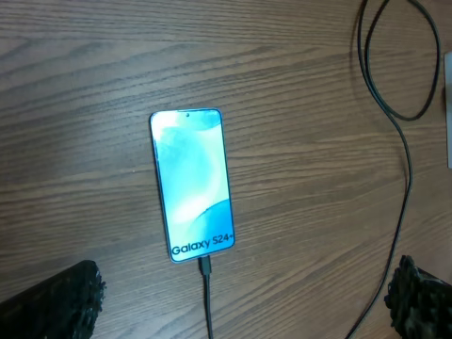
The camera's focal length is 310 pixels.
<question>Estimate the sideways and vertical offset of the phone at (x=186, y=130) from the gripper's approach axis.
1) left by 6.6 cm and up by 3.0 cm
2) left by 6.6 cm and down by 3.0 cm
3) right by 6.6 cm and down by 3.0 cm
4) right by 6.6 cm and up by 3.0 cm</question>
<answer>2)</answer>
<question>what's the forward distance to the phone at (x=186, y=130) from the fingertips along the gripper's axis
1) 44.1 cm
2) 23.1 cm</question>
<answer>2)</answer>
